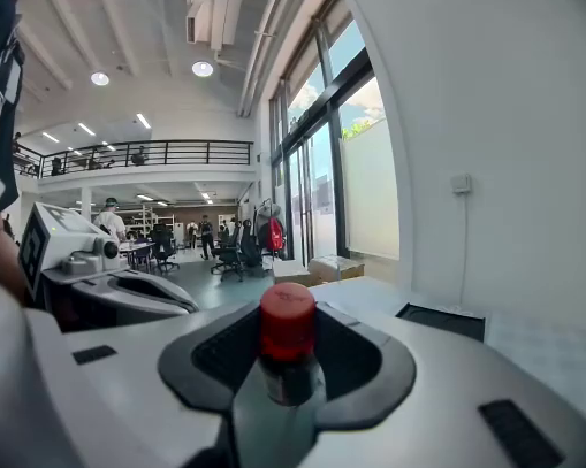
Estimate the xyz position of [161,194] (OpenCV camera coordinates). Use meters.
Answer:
(-4.270, -1.215, 4.758)

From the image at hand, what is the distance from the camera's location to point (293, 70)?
3.022 metres

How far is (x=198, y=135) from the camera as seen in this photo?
4354 millimetres

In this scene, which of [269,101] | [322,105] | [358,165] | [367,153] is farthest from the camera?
[269,101]

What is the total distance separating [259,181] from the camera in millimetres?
4455

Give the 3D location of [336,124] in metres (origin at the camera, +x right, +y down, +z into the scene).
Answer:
(0.536, -1.320, 1.842)

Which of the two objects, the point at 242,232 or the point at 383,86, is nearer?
the point at 383,86

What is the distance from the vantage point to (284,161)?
3449mm

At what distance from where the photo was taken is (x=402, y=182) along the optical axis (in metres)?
0.902

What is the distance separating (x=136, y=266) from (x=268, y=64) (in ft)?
19.466

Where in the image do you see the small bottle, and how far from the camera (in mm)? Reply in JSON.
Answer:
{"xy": [286, 332], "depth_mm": 93}

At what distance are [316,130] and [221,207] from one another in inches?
161.77

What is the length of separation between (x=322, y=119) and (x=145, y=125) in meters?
5.251

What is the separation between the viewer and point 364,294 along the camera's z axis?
0.795m

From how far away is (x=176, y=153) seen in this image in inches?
166.68

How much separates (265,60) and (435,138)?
4.379 meters

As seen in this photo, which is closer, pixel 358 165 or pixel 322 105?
pixel 358 165

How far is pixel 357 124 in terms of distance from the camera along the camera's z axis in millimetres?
1599
